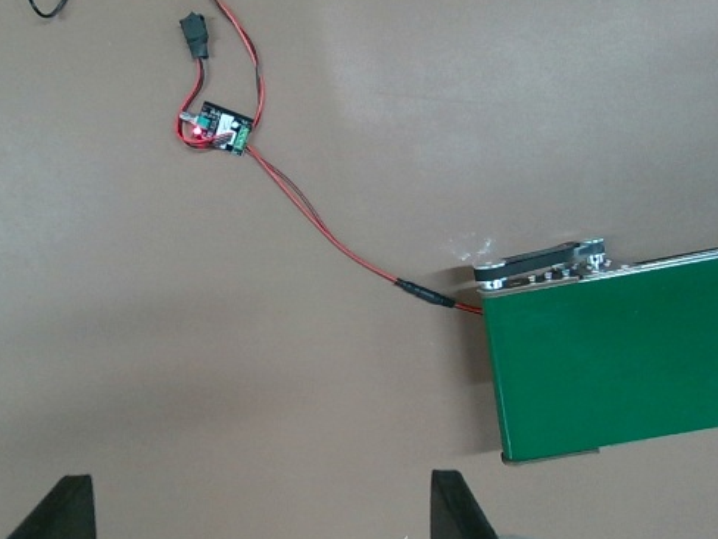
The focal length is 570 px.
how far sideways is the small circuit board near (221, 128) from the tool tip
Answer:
About 6.4 centimeters left.
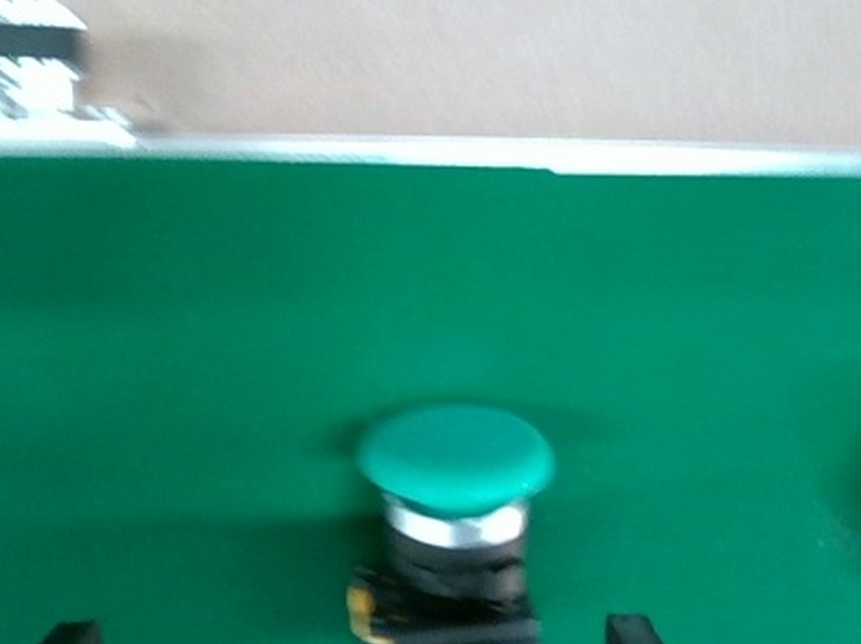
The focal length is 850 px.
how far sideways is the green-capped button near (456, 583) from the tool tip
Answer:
About 2.0 centimeters right.
